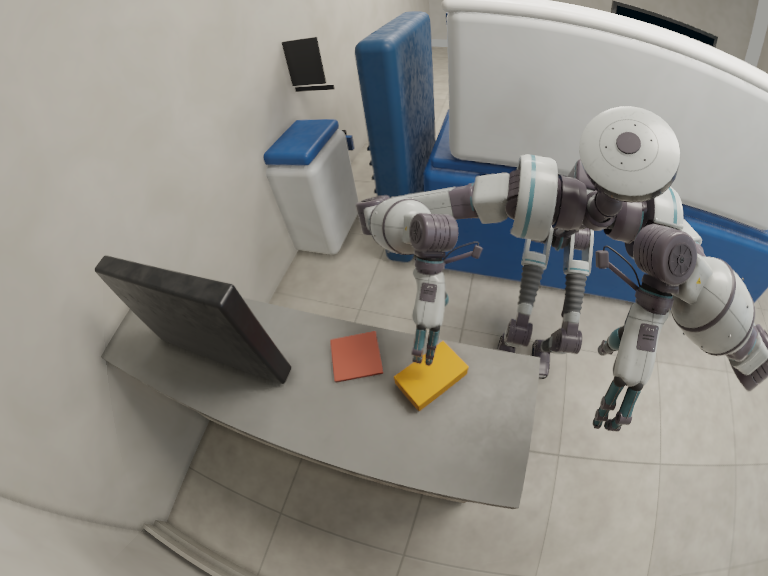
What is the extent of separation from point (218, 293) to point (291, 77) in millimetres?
1797

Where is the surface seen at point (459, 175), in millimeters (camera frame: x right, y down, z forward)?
(357, -533, 1615)

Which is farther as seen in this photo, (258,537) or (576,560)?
(258,537)

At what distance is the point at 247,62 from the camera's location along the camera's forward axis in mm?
1487

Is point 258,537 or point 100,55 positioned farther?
point 258,537

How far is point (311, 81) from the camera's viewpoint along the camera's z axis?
1.87m

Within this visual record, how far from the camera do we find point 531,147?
136.5cm

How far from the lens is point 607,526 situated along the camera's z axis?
46.02 inches

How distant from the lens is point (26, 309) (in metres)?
0.72

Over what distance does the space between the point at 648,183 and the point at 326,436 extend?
0.94 meters

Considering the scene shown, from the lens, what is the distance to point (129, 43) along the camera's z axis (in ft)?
2.77

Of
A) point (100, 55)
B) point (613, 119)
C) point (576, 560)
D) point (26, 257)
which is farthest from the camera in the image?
point (576, 560)

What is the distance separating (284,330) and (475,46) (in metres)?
1.21

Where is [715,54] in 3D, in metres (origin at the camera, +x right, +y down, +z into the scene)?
(1.273, -0.896, 0.731)

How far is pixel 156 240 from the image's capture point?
1.25 meters

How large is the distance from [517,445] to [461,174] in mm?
1252

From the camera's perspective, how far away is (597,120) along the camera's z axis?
26.53 inches

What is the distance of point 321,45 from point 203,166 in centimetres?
138.3

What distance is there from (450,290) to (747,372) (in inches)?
66.60

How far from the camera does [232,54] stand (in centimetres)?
136.9

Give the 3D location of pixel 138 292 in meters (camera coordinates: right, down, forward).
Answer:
(-0.606, 0.011, 0.741)

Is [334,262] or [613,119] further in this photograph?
[334,262]

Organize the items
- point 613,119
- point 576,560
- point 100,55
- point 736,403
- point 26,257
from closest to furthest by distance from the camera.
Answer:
point 613,119
point 26,257
point 100,55
point 576,560
point 736,403
